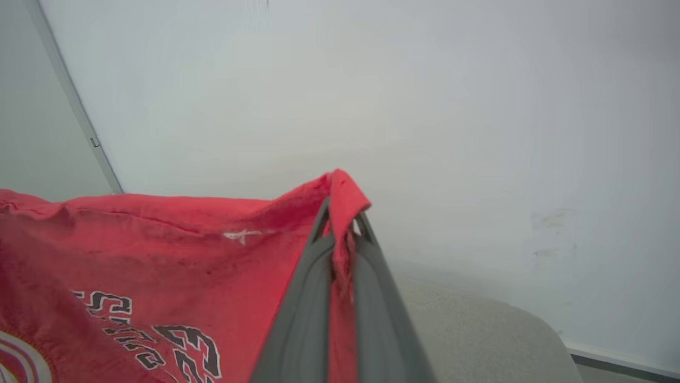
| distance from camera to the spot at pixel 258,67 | 23 in. |
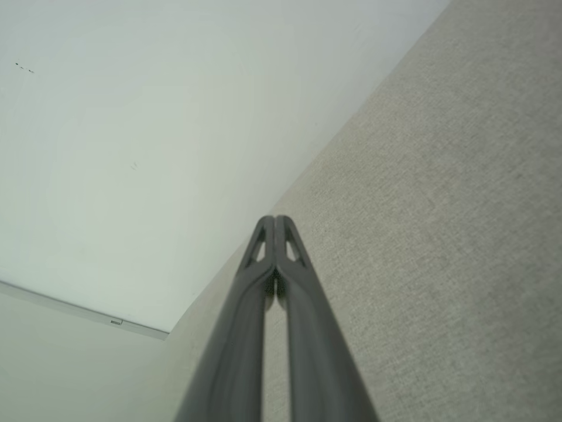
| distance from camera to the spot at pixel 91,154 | 25 in. |
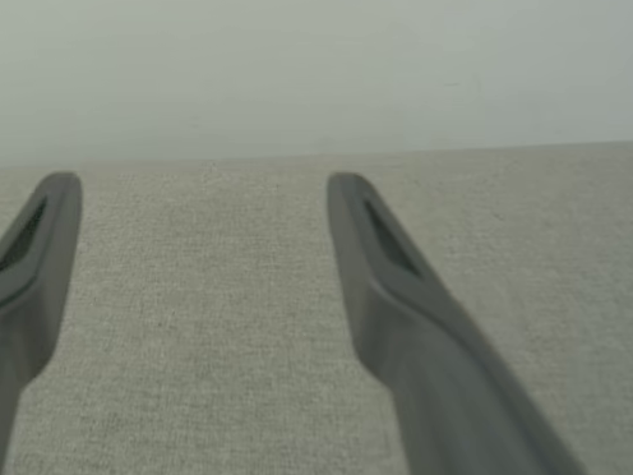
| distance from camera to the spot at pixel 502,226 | 14 in. |
